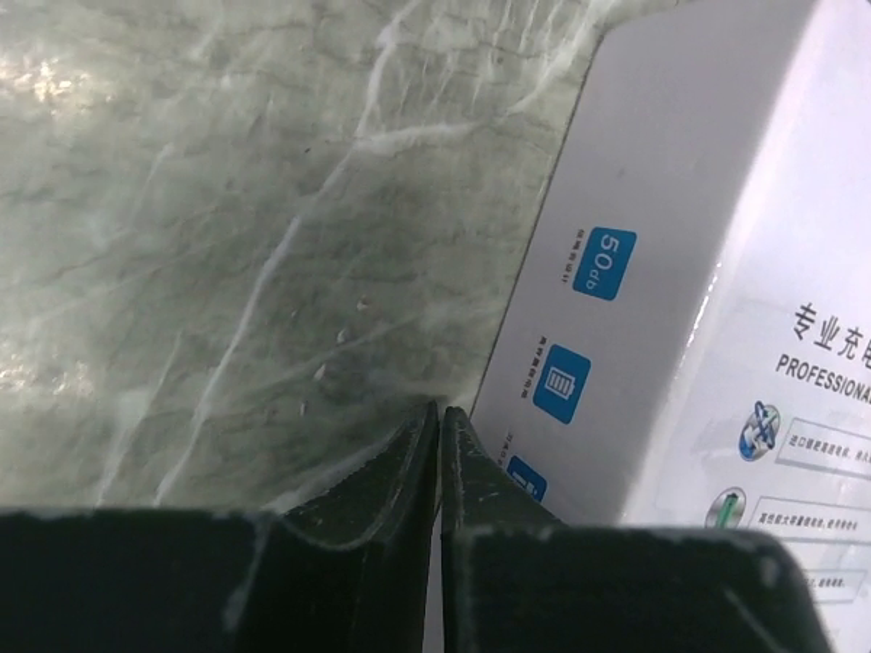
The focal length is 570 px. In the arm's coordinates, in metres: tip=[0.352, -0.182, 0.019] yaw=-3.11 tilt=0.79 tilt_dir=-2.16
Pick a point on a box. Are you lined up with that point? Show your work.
Box: pixel (712, 359)
Where the gripper would land if lowered vertically: (428, 411)
Offset right in the image ≈ 0.034 m
Offset up in the image ≈ 0.025 m
Image right, in the arm's axes = (cos(yaw), sin(yaw)) = (cos(-3.11), sin(-3.11)) = (-1.000, -0.032)
Image up, in the arm's axes = (-sin(yaw), cos(yaw)) = (0.032, -1.000)
Move = offset right · image right + offset up · image up = 0.034 · (-1.000, -0.032) + 0.025 · (0.032, -1.000) = (-0.033, -0.026) m
Goal = tip + move = (0.352, -0.182) + (-0.033, -0.026) = (0.319, -0.208) m
Length of the move = √((-0.033)² + (-0.026)²) = 0.042 m
Lined up (within 0.02 m)? 0.042 ≥ 0.02, so no
